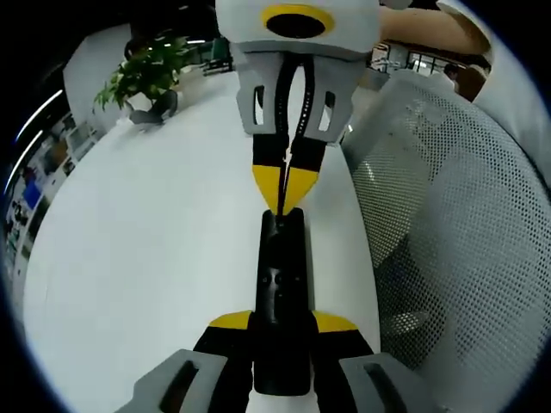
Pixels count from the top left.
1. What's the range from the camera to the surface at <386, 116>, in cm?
The depth is 17.9 cm.
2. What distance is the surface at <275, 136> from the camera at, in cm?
I'd estimate 11.4 cm.
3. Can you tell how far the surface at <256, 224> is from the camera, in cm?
About 17.6 cm from the camera.
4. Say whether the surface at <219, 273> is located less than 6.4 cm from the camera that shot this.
no
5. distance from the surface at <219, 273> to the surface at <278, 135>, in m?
Looks like 0.120 m.
